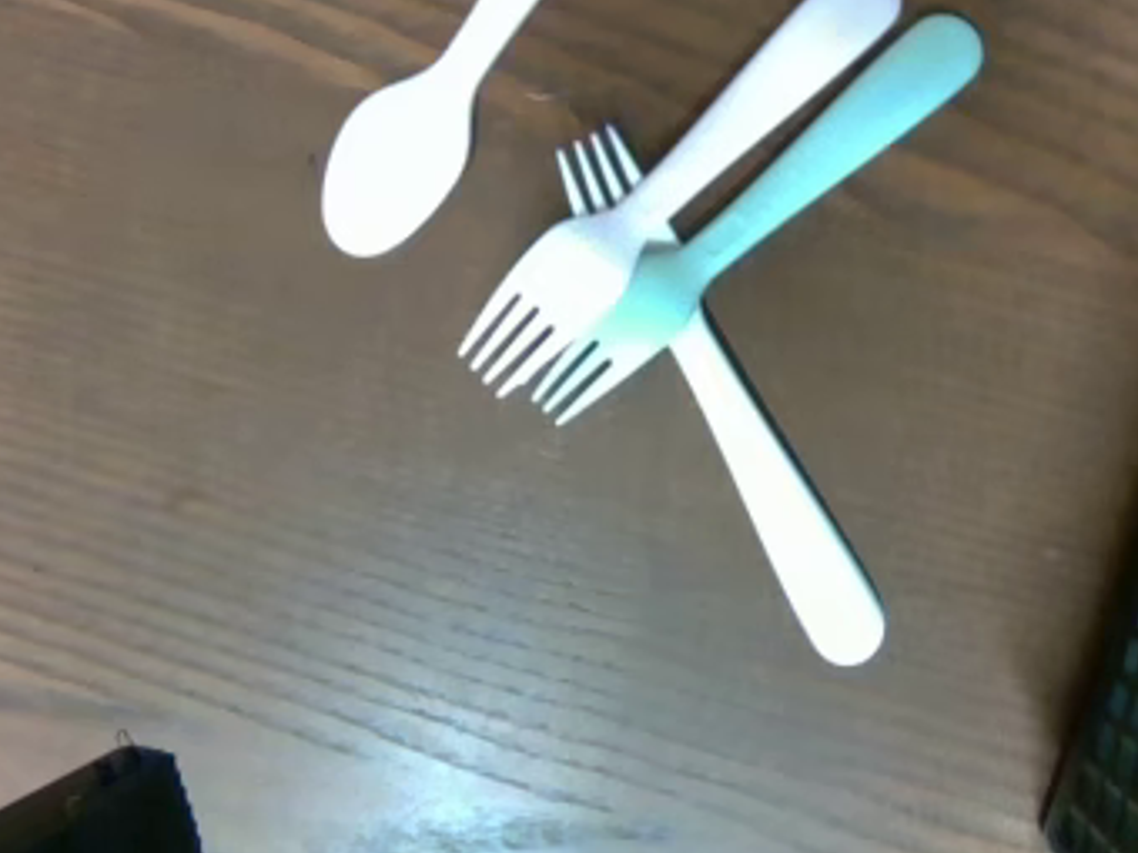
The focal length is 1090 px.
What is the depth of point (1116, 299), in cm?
31.0
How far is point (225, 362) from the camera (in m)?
0.30
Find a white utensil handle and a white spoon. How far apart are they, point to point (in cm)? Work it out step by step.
White utensil handle: at (815, 560), depth: about 30.5 cm
White spoon: at (396, 158), depth: about 29.5 cm
Offset in the image plane: about 15.9 cm
Depth offset = 30.5 - 29.5 = 1.0 cm
Total distance = sqrt(offset in the image plane^2 + depth offset^2) = sqrt(15.9^2 + 1.0^2) = 15.9 cm
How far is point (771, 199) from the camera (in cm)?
30.2
